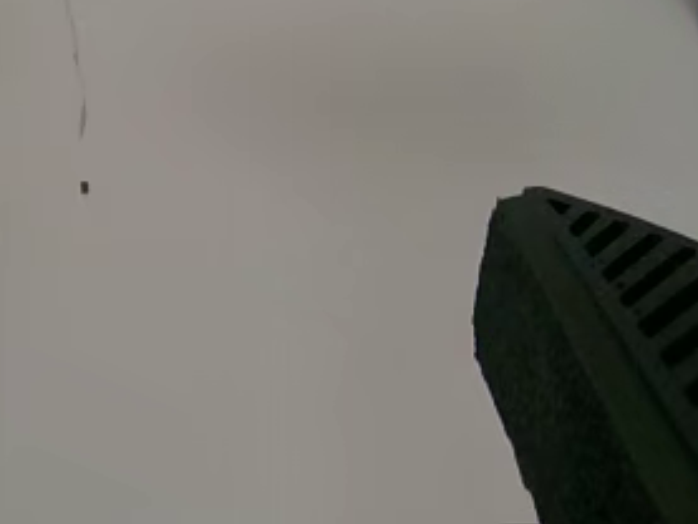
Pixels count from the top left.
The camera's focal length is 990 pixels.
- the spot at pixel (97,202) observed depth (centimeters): 45.4
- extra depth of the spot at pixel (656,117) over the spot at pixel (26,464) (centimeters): 15.7
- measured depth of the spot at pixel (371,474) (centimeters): 45.5
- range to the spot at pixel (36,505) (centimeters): 40.7
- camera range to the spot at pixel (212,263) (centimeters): 46.3
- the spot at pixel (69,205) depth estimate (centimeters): 44.9
